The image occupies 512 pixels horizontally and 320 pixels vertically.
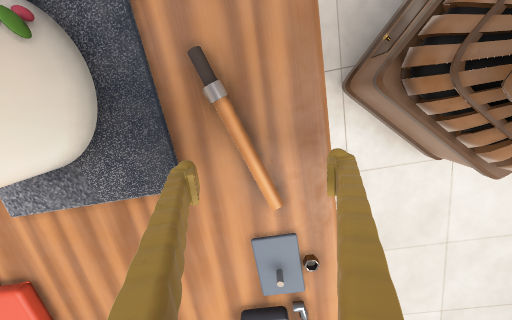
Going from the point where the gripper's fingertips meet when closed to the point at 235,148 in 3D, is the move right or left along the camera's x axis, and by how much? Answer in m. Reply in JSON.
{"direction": "left", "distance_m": 0.034}

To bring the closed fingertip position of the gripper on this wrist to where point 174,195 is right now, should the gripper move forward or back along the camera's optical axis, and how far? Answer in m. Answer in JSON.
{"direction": "back", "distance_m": 0.074}

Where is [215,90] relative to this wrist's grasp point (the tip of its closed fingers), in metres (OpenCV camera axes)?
(-0.052, -0.091, 0.001)

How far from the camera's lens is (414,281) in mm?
1226

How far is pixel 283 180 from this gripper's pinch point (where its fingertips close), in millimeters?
67

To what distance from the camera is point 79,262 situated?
0.34 metres

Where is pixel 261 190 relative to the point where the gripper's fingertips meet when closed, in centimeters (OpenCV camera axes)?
(0.1, 2.8, 4.4)

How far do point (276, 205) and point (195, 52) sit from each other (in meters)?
0.21

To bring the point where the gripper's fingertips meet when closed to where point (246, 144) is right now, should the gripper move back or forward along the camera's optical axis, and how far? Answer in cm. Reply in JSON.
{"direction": "forward", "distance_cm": 2.2}

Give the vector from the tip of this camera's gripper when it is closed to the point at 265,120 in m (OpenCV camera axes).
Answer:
(0.006, -0.064, 0.034)

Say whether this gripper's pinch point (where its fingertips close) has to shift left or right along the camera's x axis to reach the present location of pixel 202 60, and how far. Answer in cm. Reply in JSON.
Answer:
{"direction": "left", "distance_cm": 6.6}

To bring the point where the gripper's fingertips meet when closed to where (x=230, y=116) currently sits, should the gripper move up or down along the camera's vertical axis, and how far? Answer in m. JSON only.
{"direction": "up", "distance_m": 0.064}

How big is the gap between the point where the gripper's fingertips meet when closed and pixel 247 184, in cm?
6.6

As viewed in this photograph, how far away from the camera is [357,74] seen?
0.81m

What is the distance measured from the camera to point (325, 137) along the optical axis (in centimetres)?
27.1

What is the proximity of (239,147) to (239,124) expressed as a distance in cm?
2.8

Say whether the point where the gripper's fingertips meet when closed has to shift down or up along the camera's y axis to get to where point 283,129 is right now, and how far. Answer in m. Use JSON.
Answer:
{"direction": "up", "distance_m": 0.052}

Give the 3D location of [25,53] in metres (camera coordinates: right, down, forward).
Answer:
(-0.206, -0.095, 0.185)

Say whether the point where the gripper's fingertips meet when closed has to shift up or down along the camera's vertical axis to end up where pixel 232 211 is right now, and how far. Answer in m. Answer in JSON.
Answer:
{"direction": "down", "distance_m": 0.063}
